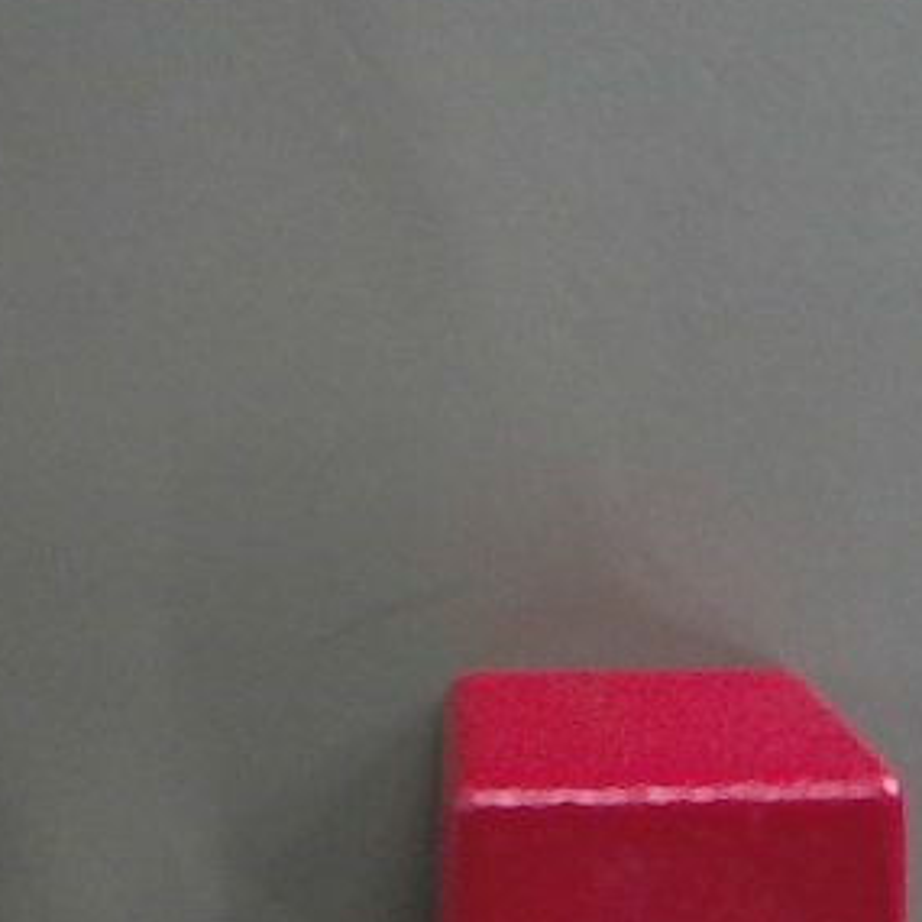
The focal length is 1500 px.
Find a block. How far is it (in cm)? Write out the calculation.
Pixel: (680, 842)
Edge pixels: (444, 841), (904, 841)
Span in pixels = 904 − 444 = 460 px
Physical span ≈ 4.8 cm
Depth = focal length × physical span ÷ span in pixels = 1500 × 4.8 ÷ 460 = 15.7 cm
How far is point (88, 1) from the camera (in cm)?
20.5
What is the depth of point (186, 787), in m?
0.201
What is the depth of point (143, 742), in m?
0.201
